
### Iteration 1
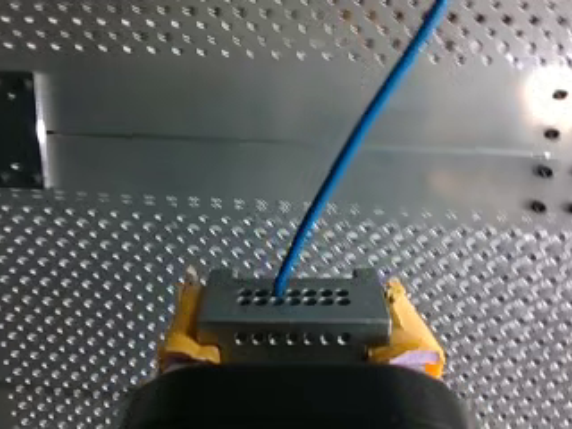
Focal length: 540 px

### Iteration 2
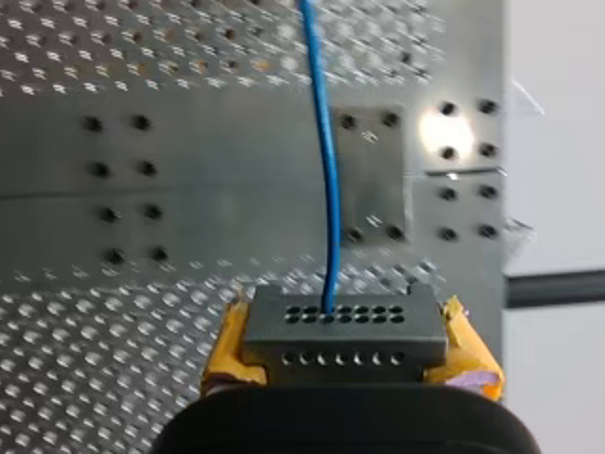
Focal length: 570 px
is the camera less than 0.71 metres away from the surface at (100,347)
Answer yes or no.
Yes.
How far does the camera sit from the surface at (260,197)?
About 0.407 metres.
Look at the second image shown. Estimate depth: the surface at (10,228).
About 0.403 metres.
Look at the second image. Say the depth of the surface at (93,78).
About 0.385 metres.
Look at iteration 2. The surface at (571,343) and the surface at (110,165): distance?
About 0.395 metres.
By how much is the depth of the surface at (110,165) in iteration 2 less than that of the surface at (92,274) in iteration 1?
0.098 metres.
